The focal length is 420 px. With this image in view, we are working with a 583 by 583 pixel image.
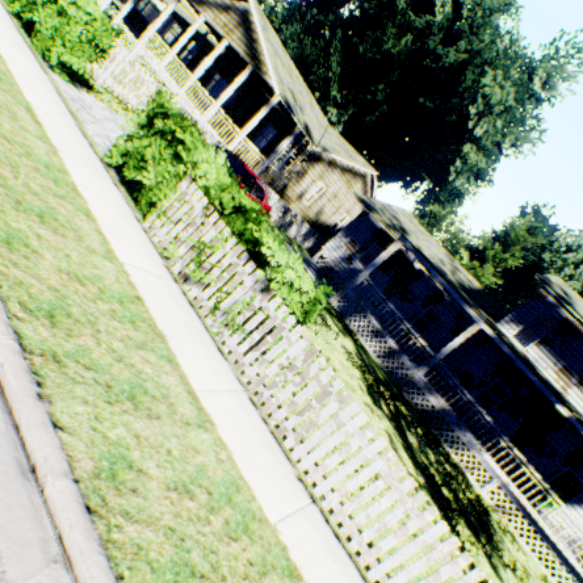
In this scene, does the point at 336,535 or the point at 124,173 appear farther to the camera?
the point at 124,173

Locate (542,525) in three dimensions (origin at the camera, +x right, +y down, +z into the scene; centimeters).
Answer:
(904, 843, 1396)

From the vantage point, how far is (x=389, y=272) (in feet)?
78.4

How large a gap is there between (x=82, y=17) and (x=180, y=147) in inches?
211

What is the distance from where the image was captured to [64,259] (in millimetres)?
4979

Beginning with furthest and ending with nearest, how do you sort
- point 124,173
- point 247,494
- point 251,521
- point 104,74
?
point 104,74 → point 124,173 → point 247,494 → point 251,521

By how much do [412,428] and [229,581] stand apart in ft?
38.7

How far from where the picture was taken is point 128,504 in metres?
3.12

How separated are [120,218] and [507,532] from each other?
51.5 ft

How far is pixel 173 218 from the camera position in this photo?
7.52 metres

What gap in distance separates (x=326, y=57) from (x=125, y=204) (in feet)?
172

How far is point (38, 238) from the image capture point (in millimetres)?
4893

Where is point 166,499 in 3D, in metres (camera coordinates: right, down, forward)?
(-1.04, 1.75, 3.43)

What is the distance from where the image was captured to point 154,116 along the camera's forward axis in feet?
27.9

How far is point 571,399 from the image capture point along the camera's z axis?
18.6 meters

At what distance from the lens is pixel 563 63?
45.1 metres

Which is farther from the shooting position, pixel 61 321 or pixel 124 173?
pixel 124 173

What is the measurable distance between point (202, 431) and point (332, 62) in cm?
5460

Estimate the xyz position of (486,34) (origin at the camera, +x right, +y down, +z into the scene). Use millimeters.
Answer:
(21435, -27775, 47454)

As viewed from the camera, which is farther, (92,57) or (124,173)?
(92,57)

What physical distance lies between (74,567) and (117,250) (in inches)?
175

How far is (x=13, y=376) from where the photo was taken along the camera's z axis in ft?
10.7

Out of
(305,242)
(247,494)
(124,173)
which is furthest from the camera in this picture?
(305,242)
